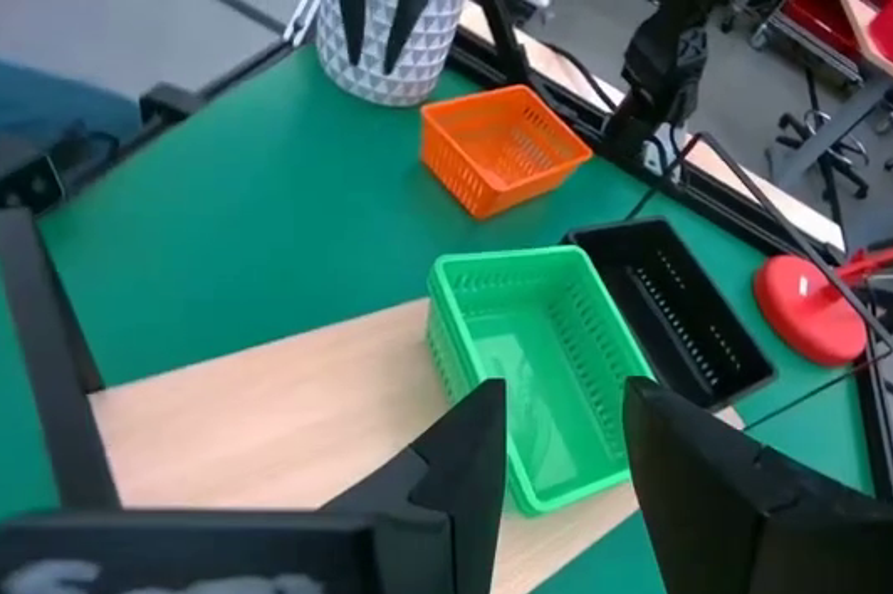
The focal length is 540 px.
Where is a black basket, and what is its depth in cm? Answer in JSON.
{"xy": [700, 349], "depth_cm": 42.9}
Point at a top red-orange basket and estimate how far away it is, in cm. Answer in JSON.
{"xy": [502, 151], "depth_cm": 58.3}
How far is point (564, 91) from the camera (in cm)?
68.0
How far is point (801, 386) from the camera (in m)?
0.567
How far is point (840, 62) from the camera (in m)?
3.999
